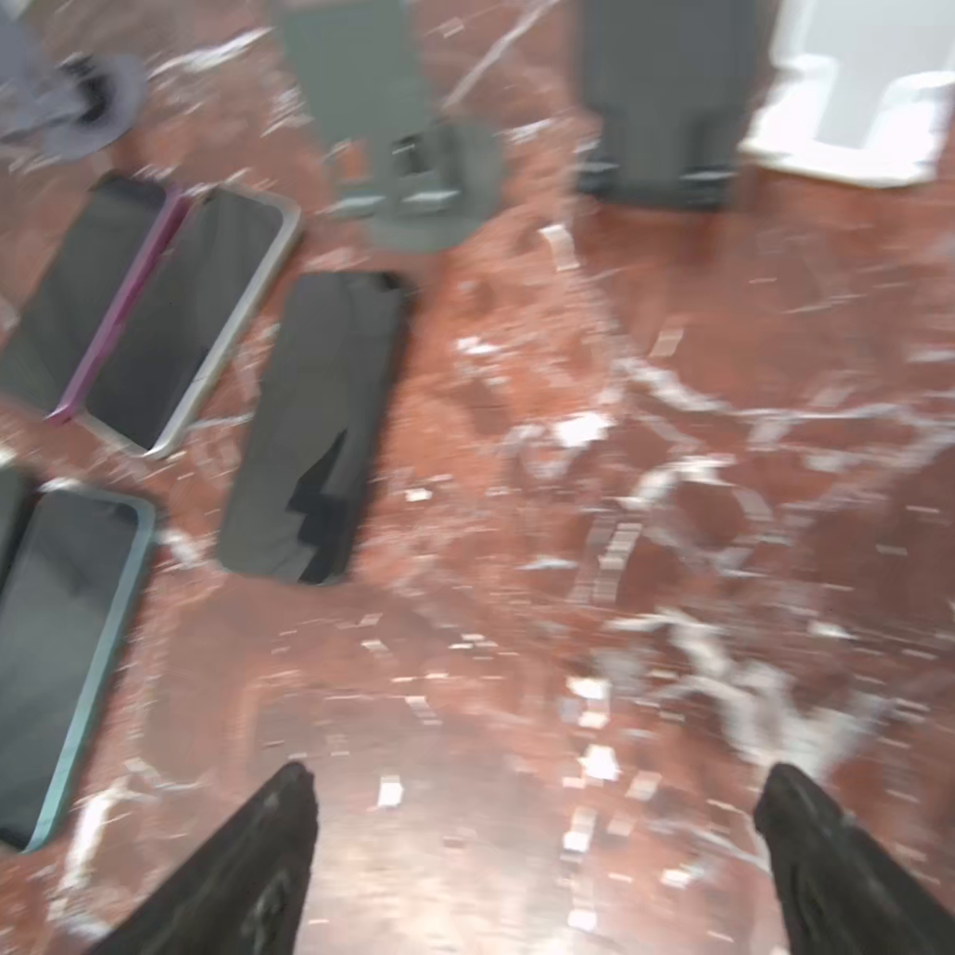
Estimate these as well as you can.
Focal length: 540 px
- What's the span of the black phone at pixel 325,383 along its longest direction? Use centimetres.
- About 14.6 centimetres
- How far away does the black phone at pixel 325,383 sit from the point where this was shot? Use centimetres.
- About 26.2 centimetres
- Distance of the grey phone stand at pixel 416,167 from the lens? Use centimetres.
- About 24.2 centimetres
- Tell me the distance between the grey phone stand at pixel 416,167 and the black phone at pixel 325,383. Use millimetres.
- About 102 millimetres
